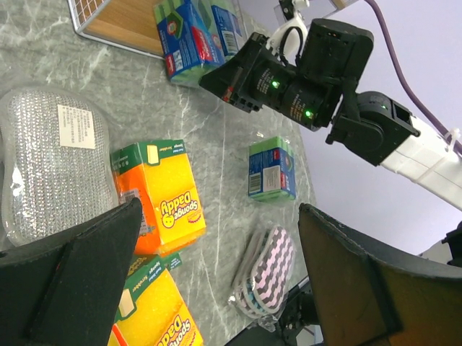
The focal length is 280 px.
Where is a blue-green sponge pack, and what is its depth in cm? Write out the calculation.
Pixel: (271, 161)
Edges: (272, 138), (272, 200)
Apparent size = 200 − 138 = 62 px
Real size ≈ 12.7 cm
Depth = focal length × real size / apparent size = 280 × 12.7 / 62 = 57.4 cm
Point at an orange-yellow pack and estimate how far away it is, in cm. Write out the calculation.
Pixel: (153, 172)
Edges: (144, 142), (174, 250)
Apparent size = √((174 − 144)² + (250 − 142)²) = 112 px
Real size ≈ 12.4 cm
Depth = focal length × real size / apparent size = 280 × 12.4 / 112 = 31.0 cm
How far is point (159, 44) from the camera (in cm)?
43.9
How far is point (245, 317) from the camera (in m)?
0.476
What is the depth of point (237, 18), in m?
0.525
